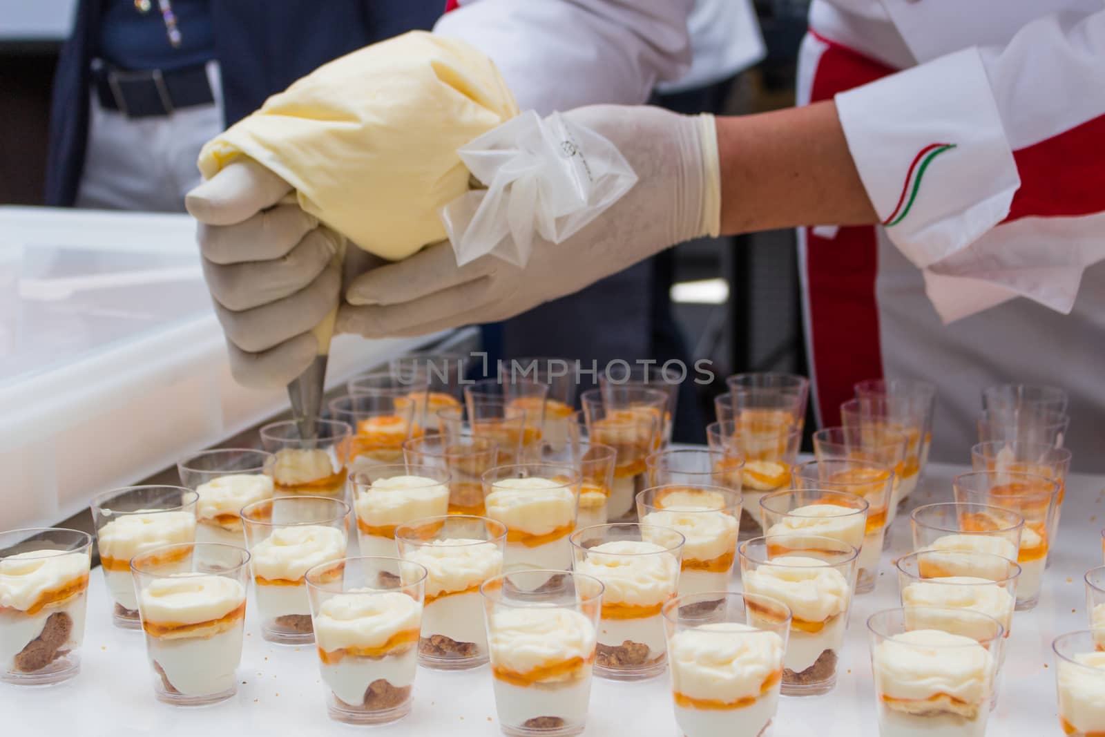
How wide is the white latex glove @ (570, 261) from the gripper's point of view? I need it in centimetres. approx. 9.0 cm
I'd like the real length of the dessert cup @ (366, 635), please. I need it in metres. approx. 0.070 m
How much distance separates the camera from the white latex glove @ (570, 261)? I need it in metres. approx. 0.891 m
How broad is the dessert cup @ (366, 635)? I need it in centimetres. approx. 4.3 cm
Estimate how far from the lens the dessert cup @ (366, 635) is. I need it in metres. approx. 0.681 m
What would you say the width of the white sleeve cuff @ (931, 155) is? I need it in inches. approx. 3.7 in
